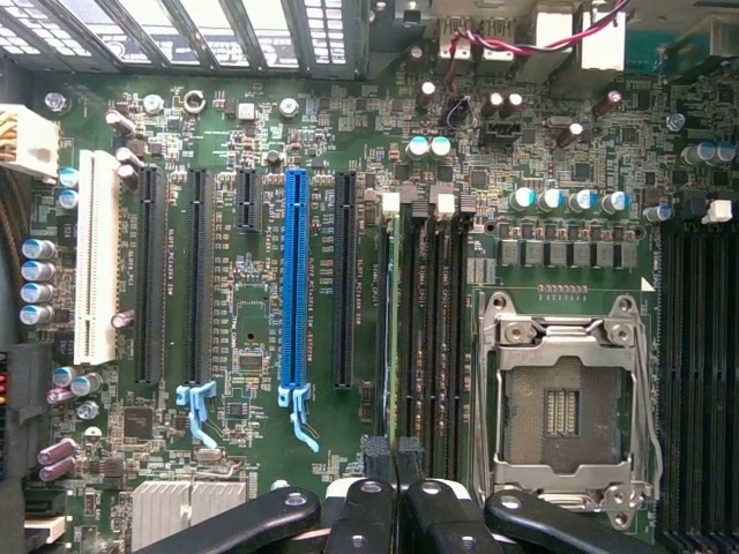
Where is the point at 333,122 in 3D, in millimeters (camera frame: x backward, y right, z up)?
(-199, -16, 70)

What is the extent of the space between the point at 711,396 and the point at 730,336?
2.8 cm

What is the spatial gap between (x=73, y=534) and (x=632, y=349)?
255mm

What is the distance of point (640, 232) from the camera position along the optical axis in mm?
202

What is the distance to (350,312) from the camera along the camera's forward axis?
196 millimetres

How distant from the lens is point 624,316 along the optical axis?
0.660 feet

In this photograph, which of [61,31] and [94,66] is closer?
[61,31]

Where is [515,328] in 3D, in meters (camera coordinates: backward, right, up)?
(-0.196, 0.063, -0.020)

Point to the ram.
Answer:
[396, 323]

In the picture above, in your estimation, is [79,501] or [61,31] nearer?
[61,31]

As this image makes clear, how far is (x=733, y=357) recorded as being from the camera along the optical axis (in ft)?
0.66

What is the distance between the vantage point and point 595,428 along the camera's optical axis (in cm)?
19.8

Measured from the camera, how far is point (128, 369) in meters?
0.20

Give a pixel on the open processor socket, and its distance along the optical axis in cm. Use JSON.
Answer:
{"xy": [559, 398], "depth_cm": 19.8}

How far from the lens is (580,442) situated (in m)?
0.20

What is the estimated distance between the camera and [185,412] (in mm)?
196

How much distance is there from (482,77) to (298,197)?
0.10 m

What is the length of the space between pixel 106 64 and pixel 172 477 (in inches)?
7.04
